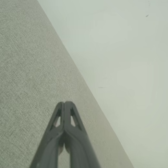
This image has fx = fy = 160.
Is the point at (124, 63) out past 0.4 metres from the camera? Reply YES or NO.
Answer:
YES
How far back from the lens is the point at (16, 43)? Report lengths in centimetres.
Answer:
26 centimetres
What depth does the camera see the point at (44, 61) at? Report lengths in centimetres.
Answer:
32 centimetres
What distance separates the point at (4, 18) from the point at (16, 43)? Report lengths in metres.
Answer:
0.04 metres
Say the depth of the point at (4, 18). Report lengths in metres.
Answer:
0.26 metres
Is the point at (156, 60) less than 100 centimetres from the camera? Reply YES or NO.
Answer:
YES
